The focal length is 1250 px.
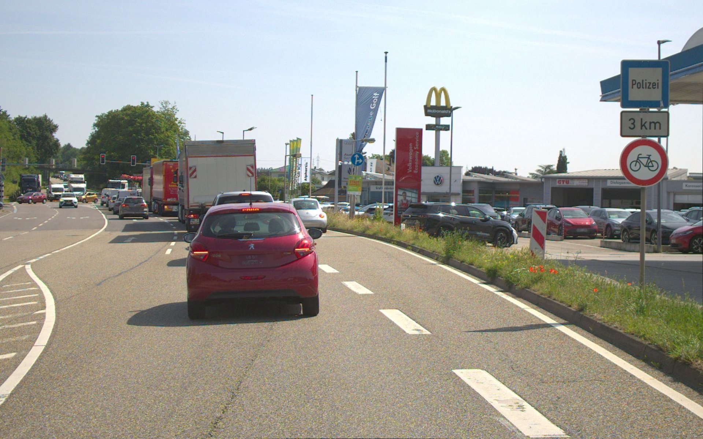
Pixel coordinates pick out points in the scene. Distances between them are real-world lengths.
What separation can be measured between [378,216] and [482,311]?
36.7 meters

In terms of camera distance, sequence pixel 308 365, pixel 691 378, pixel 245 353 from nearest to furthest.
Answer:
pixel 691 378 → pixel 308 365 → pixel 245 353

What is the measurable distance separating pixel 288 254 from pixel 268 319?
3.06ft

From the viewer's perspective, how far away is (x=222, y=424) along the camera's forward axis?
330 inches

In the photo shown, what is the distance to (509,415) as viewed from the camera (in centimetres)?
866

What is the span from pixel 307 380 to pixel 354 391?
712 mm

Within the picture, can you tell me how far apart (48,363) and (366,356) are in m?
3.05

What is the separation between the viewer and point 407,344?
508 inches

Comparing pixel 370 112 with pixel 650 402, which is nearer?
pixel 650 402

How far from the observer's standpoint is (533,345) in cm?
1262

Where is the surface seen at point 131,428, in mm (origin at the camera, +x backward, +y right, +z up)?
(-8466, -1467, -1435)

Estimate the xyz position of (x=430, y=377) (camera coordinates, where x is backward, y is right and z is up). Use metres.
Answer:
(-10.54, 0.68, -1.36)

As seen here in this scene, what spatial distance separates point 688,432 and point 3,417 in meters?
4.71

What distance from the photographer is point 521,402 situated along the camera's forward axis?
360 inches

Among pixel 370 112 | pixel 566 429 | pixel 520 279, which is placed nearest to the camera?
pixel 566 429

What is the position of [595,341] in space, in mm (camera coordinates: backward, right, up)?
(-12864, 2528, -1294)

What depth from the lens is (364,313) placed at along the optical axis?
1637cm

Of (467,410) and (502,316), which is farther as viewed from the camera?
(502,316)

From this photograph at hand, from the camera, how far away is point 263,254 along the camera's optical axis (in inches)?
605

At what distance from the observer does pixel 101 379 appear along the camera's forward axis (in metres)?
10.8

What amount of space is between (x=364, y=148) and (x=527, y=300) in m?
51.0

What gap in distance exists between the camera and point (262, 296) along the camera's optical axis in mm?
15436

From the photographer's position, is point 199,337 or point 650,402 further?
point 199,337
